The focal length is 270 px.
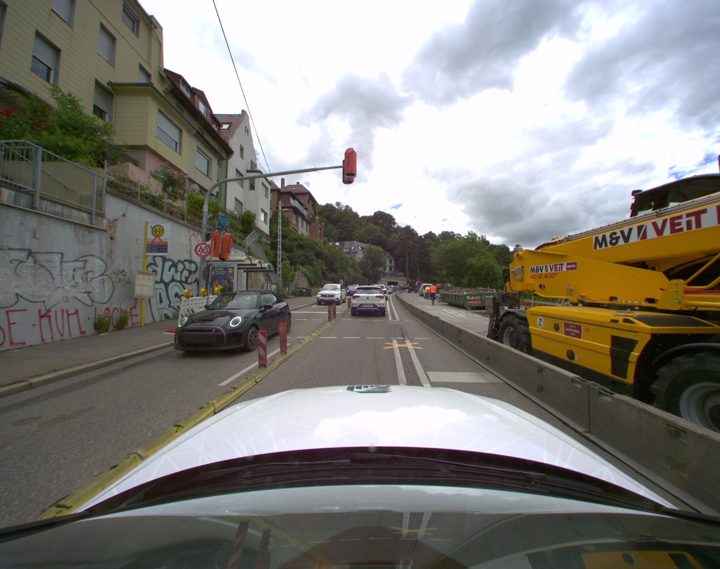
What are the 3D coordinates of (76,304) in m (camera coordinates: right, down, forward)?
(-7.73, 0.57, 7.22)

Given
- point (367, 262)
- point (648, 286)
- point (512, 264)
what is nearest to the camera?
point (648, 286)

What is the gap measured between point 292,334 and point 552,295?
6930 mm

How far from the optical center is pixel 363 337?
7.91 meters

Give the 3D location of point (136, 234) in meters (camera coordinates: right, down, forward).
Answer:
(-7.89, -1.64, 9.29)

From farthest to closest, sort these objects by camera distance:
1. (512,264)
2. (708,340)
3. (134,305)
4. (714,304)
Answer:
(134,305) > (512,264) > (708,340) > (714,304)

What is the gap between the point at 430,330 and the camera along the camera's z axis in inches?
360

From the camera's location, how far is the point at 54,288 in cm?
674

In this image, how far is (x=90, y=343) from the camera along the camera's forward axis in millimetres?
6615

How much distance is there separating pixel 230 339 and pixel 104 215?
6.14m

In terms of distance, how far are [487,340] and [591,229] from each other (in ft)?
8.26

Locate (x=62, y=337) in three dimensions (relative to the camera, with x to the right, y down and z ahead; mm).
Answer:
(-7670, 1356, 6819)

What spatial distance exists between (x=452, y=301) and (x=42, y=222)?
19674 millimetres

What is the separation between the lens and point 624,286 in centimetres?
375

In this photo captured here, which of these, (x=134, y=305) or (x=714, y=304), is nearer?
(x=714, y=304)

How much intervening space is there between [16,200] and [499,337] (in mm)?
11099

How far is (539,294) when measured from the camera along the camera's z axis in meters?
5.46

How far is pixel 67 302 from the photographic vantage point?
6999mm

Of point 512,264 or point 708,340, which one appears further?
point 512,264

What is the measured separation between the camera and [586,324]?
341cm

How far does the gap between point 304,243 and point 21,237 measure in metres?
38.7

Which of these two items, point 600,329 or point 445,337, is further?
point 445,337

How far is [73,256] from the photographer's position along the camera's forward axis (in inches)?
286
